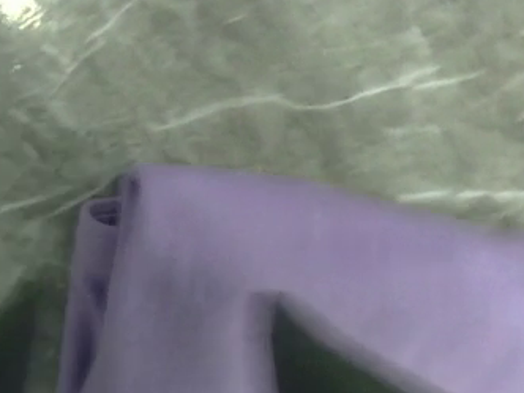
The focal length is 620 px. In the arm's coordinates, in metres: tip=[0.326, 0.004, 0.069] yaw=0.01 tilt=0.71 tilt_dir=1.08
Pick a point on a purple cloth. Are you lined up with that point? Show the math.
Purple cloth: at (520, 335)
Going straight down, the gripper lands at: (98, 246)
Error right in the picture ≈ 0.188 m
Error up in the picture ≈ -0.058 m
Picture right, in the arm's axes = (cos(yaw), sin(yaw)) = (cos(0.01), sin(0.01)) = (1.000, 0.010)
Picture up, in the arm's axes = (-sin(yaw), cos(yaw)) = (-0.010, 1.000)
Move = error right × picture right + error up × picture up = 0.188 × (1.000, 0.010) + (-0.058) × (-0.010, 1.000) = (0.189, -0.056) m
New position = tip + move = (0.326, 0.004) + (0.189, -0.056) = (0.515, -0.052) m
Length of the move = √(0.189² + (-0.056)²) = 0.197 m
Lined up (within 0.02 m)? 0.197 ≥ 0.02, so no
